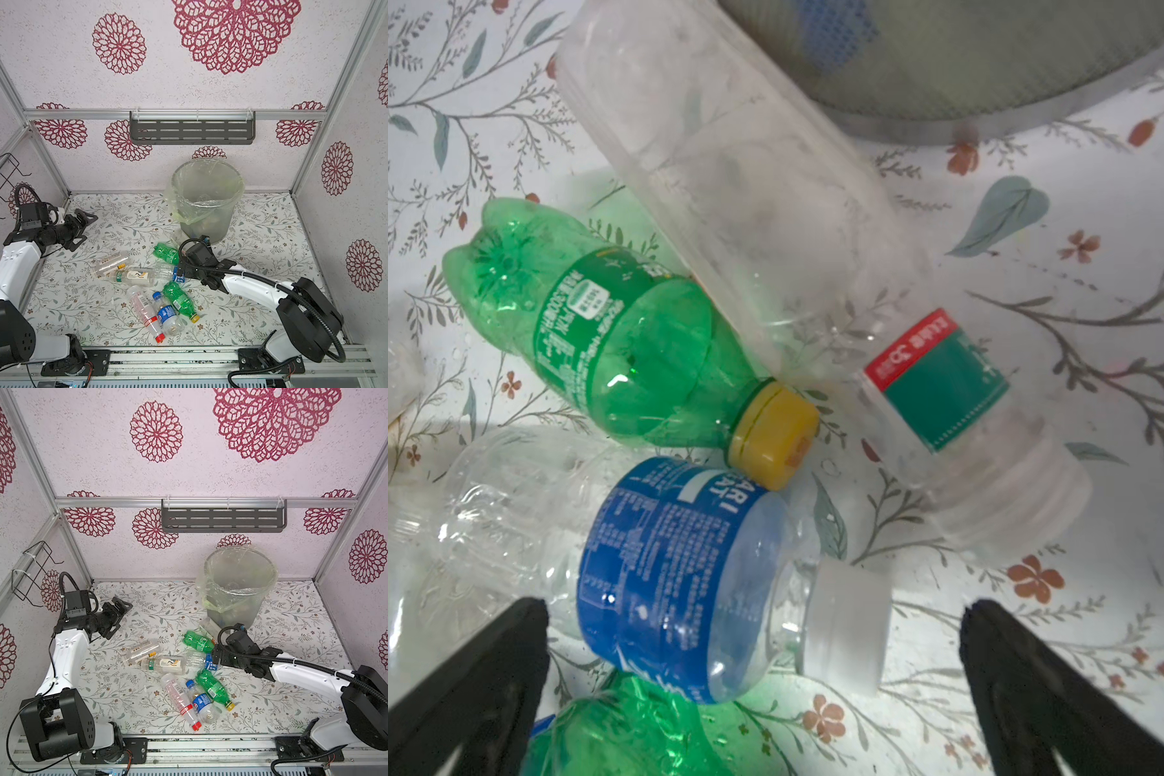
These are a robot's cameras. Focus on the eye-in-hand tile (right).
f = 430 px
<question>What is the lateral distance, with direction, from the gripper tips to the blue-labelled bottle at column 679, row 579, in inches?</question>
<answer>left: 0.8 in</answer>
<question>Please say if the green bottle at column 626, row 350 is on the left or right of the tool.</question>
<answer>left</answer>
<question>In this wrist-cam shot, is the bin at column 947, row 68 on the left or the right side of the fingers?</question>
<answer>right</answer>
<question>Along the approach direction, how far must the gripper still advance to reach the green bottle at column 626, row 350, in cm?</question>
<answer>6.4 cm</answer>
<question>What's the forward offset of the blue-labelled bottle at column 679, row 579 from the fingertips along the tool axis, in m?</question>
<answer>0.020 m</answer>
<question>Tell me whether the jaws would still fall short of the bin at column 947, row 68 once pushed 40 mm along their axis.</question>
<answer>yes</answer>
